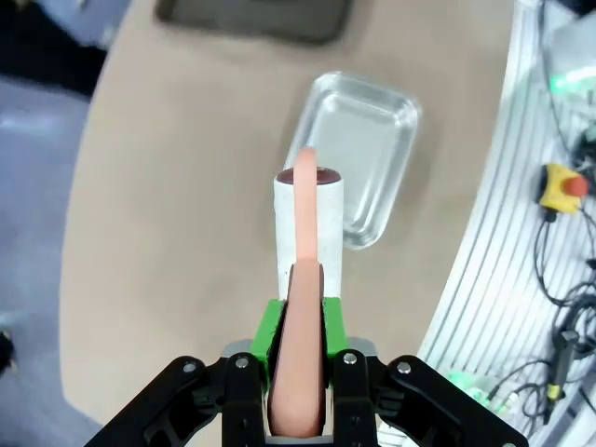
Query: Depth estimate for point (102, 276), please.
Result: 48.2 cm or so.
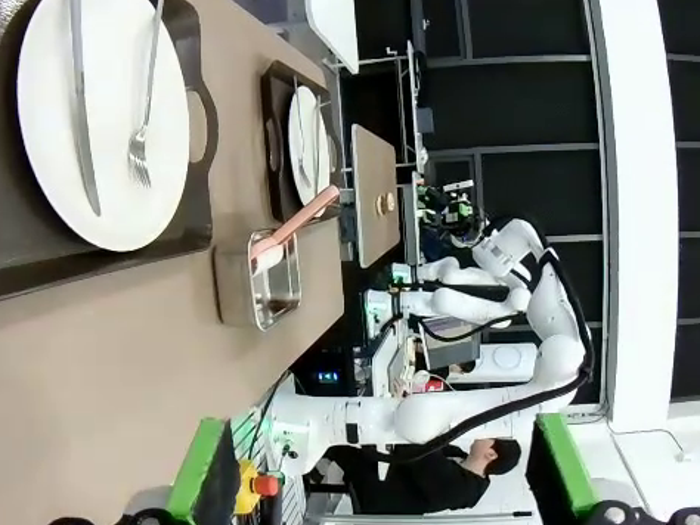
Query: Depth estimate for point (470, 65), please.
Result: 431.5 cm or so.
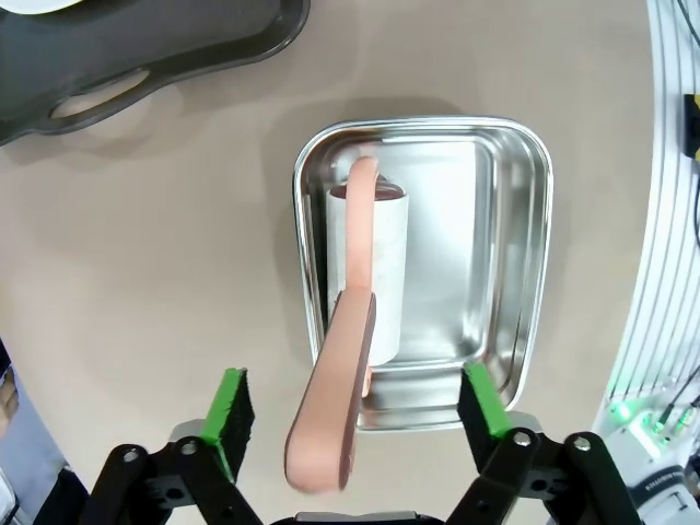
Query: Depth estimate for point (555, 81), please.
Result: 20.6 cm or so.
